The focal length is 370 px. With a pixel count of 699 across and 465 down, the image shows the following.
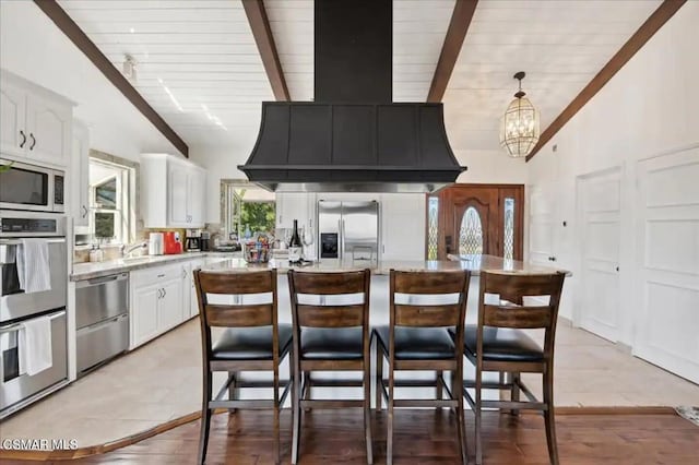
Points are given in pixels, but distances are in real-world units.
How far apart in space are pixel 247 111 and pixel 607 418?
5.02 metres

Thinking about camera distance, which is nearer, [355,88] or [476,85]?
[355,88]

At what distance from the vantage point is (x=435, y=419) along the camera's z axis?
8.23 feet

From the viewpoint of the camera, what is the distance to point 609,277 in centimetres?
433

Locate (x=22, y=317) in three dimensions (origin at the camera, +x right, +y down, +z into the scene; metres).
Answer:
(-2.27, 0.59, 2.60)

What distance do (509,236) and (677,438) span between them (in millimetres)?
4155

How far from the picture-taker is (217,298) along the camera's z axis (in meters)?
3.15

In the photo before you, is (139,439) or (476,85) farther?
(476,85)

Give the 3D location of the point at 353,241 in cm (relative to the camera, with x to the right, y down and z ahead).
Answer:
(6, 14, 573)

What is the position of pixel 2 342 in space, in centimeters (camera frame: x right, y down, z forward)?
(-228, 72, 246)

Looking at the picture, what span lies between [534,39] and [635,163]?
5.41 ft

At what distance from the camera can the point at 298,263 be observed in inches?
106

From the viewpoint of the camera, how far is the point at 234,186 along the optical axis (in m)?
6.17

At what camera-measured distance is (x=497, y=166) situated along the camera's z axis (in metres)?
6.13

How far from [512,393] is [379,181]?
66.5 inches

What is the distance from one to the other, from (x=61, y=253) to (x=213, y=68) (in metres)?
2.50

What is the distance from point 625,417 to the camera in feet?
8.36

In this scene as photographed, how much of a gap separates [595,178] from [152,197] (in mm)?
5688

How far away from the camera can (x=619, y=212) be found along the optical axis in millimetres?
4125

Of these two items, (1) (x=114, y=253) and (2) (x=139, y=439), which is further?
(1) (x=114, y=253)

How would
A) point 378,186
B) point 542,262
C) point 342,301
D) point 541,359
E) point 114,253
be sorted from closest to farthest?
1. point 541,359
2. point 342,301
3. point 378,186
4. point 114,253
5. point 542,262

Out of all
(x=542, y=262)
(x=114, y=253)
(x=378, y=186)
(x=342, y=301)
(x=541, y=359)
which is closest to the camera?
(x=541, y=359)

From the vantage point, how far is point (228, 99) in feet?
15.9
